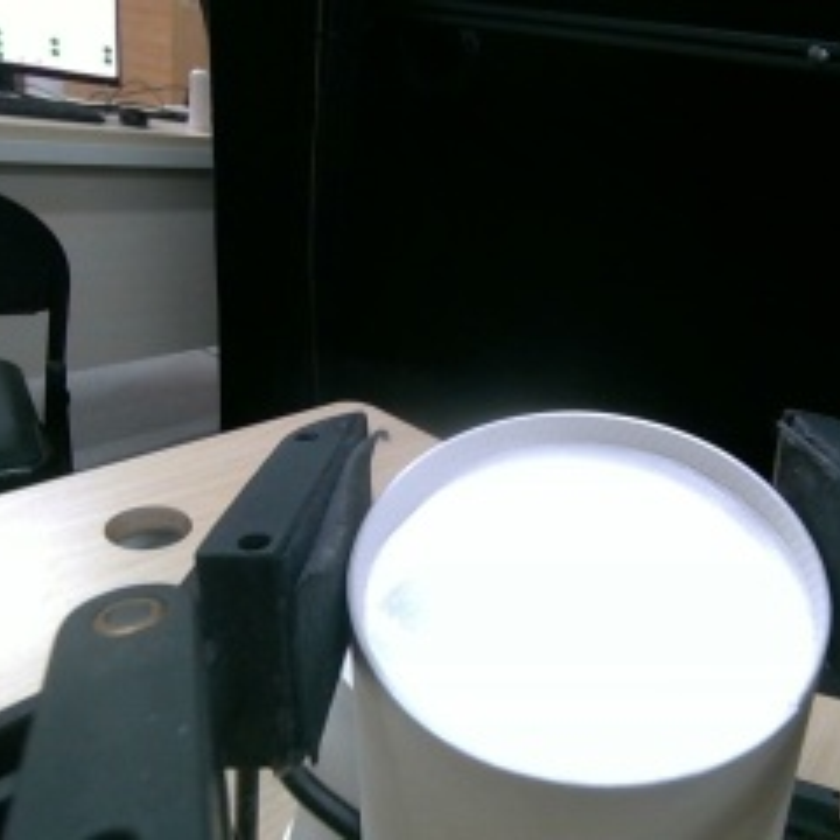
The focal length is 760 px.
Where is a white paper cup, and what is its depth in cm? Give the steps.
Position in the image: (589, 603)
Edges: (355, 626), (827, 626)
Apparent size = 827 - 355 = 472 px
True size ≈ 5.0 cm
Distance from the camera = focal length · true size / apparent size = 760 · 5.0 / 472 = 8.1 cm
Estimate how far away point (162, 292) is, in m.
1.604
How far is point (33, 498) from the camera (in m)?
0.475
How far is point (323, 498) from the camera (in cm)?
8.3
